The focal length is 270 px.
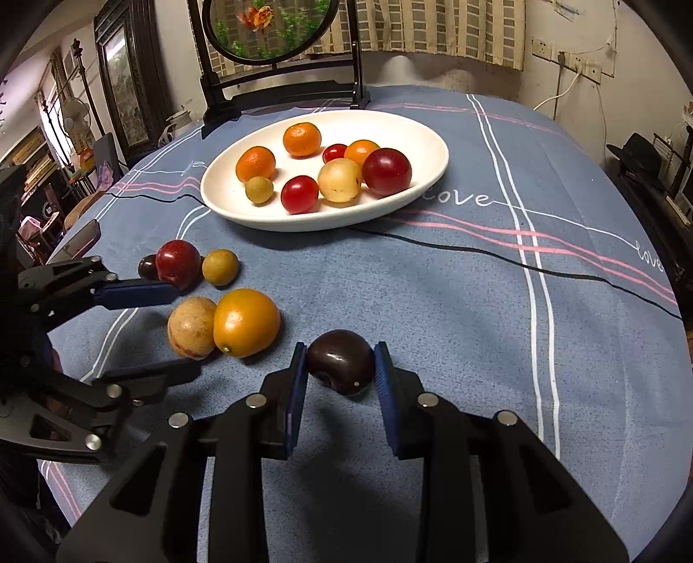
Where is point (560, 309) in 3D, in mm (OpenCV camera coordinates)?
(144, 18, 132)

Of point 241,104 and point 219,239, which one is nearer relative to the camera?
point 219,239

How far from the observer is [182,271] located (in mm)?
172

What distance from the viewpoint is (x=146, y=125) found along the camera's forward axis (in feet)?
3.453

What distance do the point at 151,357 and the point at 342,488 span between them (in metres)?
0.151

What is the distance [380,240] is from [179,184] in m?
0.308

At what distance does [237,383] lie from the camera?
0.445 ft

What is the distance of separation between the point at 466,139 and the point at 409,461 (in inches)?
13.95

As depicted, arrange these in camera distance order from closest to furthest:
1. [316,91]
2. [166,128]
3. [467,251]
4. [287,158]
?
[467,251]
[287,158]
[316,91]
[166,128]

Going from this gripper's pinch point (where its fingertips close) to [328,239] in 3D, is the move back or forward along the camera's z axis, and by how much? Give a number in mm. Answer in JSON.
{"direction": "forward", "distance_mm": 64}

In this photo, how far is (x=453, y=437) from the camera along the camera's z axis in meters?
0.060

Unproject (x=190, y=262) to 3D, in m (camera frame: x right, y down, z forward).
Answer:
(-0.114, -0.015, 0.176)

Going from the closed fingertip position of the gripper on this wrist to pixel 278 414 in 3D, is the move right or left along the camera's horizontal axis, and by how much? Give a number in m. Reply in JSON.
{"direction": "left", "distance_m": 0.022}

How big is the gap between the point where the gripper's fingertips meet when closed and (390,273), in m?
0.064

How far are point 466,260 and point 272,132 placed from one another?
0.980ft

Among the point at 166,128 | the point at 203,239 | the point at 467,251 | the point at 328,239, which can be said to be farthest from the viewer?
the point at 166,128

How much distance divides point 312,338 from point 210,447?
91mm

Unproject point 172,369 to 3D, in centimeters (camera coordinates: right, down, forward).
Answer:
(-8.1, 4.1, 10.3)

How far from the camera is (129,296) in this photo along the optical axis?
12.7cm

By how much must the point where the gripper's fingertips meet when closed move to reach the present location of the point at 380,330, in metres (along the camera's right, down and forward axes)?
(0.020, -0.010, 0.017)

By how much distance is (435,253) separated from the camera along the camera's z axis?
0.176m

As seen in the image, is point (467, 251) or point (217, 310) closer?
point (217, 310)

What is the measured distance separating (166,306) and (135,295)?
0.050m

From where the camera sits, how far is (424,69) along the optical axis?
771 mm

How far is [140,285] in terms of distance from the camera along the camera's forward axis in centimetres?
13.1

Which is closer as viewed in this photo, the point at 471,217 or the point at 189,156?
the point at 471,217

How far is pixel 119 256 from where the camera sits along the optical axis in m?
0.232
